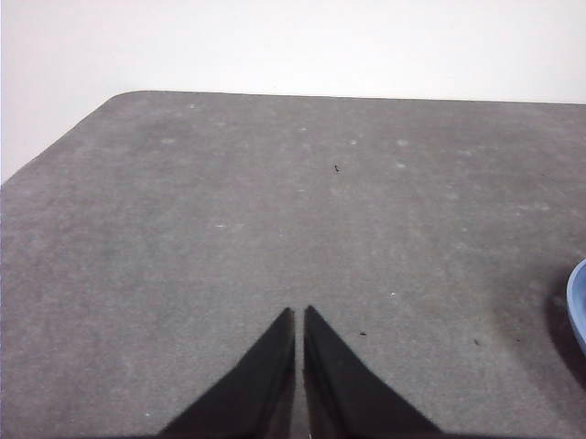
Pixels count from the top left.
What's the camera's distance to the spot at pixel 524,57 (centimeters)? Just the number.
67.3
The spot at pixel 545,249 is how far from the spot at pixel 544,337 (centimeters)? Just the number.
11.0
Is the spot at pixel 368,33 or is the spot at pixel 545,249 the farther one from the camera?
spot at pixel 368,33
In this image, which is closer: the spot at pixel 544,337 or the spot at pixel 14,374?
spot at pixel 14,374
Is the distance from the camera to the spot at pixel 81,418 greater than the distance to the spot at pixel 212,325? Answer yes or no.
no
